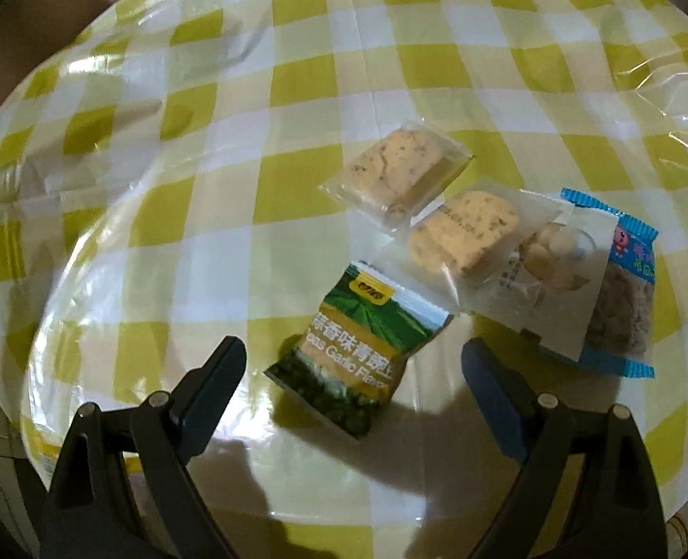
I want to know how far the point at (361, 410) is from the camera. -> Approximately 0.112 m.
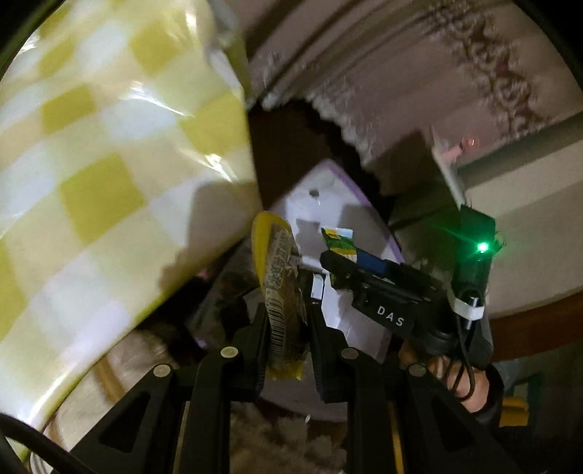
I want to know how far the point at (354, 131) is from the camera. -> Approximately 1.393 m.
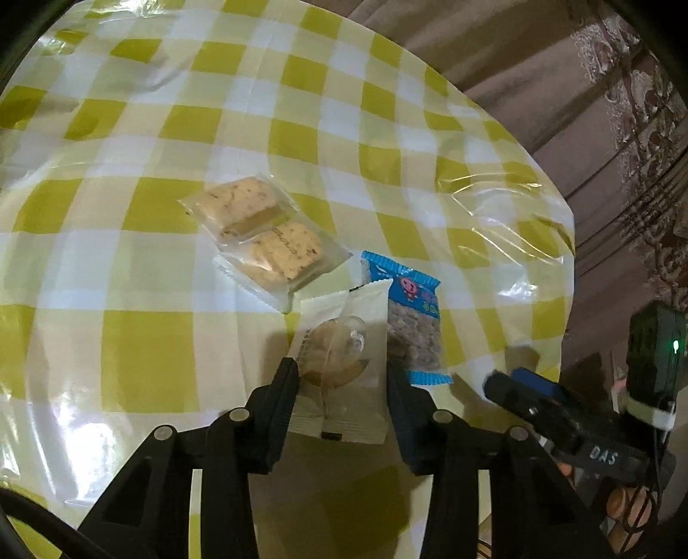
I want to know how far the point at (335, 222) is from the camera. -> Approximately 0.229 m.
